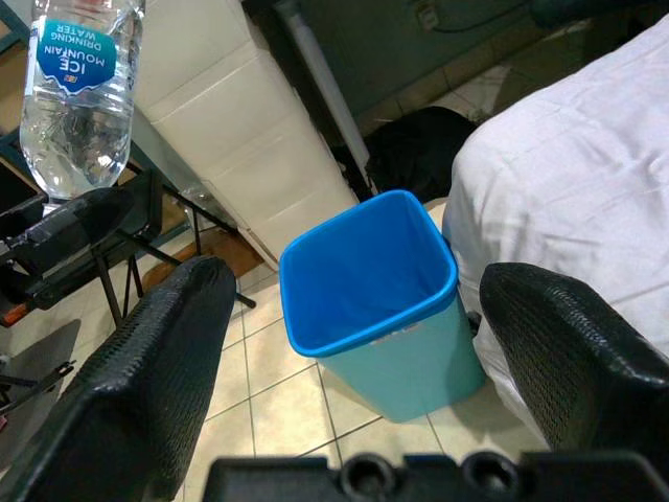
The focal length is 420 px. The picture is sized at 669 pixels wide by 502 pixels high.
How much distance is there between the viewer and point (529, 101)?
1.634 feet

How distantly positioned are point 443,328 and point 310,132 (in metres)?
0.598

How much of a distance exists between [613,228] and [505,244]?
8.5 centimetres

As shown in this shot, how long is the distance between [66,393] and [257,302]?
120.4 cm

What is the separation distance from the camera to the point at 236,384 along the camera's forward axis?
1085 mm

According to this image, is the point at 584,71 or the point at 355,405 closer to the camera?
the point at 584,71

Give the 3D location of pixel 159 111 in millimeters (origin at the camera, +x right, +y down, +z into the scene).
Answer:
(-370, -289, 894)

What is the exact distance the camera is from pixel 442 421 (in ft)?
2.589

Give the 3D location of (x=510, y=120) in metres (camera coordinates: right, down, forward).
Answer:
(0.203, -0.146, 0.487)

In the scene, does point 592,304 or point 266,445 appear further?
point 266,445

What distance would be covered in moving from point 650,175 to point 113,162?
399 millimetres

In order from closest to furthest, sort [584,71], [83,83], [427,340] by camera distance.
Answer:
[83,83] → [584,71] → [427,340]

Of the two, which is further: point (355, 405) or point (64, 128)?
point (355, 405)

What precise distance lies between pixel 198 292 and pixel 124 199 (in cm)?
22.3

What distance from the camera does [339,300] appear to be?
85.8 cm

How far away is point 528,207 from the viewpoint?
387 mm

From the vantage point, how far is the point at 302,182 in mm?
1056

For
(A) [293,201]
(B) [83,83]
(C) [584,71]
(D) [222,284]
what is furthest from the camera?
(A) [293,201]

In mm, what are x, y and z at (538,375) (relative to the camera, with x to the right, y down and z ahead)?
(38, 24, 80)

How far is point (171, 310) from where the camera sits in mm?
71

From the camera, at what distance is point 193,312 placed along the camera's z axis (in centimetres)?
7.6

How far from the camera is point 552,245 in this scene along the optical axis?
34.9 cm
